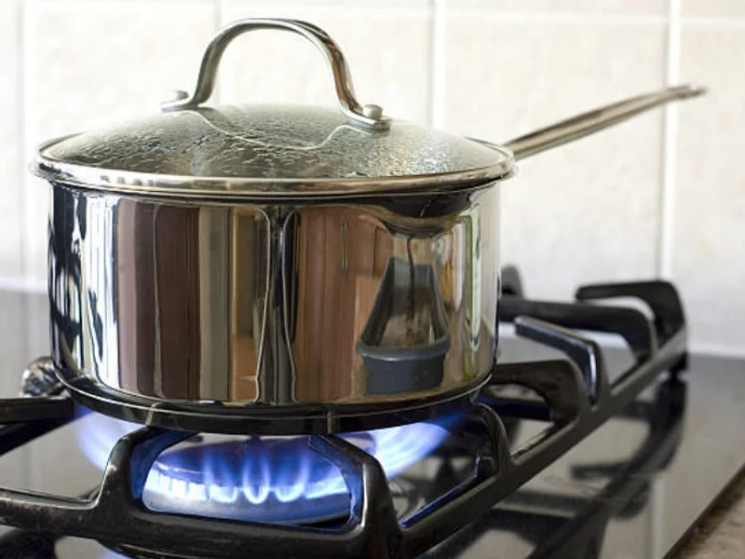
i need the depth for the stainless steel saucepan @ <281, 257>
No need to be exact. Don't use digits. eighty-seven centimetres
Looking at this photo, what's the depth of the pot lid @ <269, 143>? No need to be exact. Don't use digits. ninety centimetres
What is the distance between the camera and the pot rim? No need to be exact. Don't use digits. eighty-six centimetres
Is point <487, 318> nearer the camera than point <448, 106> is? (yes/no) yes
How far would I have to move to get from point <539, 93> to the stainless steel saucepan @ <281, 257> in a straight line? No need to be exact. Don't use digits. forty-eight centimetres
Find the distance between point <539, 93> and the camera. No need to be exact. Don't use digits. one hundred thirty-two centimetres
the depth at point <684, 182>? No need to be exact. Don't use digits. one hundred twenty-nine centimetres
